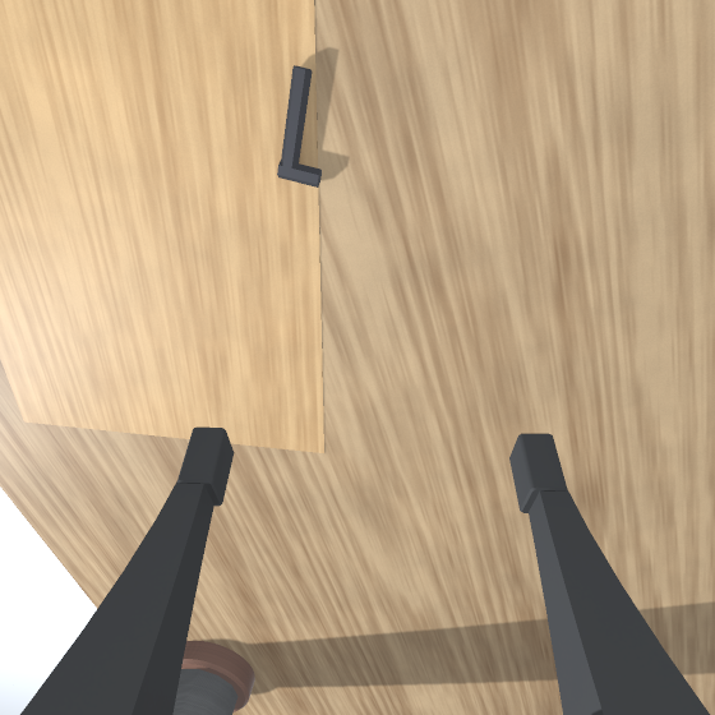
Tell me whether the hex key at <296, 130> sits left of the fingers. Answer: yes
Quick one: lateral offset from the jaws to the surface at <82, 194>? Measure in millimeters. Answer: 162 to the left
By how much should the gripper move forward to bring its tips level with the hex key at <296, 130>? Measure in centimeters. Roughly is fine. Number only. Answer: 16
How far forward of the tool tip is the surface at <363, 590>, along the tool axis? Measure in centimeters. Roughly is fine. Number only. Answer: 6
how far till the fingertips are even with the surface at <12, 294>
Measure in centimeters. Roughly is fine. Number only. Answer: 16
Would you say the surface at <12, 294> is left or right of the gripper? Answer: left
